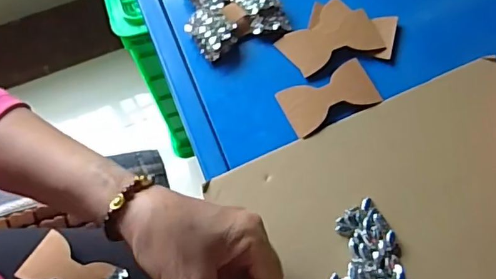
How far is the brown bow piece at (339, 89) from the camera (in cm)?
43.4
